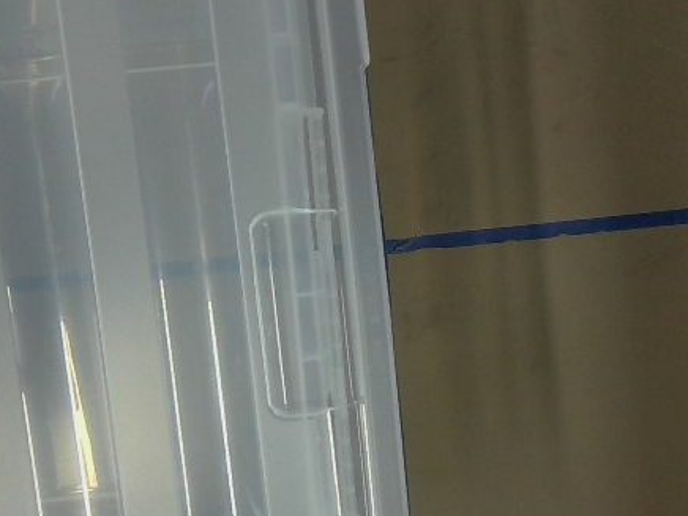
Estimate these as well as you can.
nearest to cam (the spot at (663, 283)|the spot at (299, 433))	The spot at (299, 433)
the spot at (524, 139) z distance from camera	48.1 centimeters
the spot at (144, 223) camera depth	36.4 centimeters
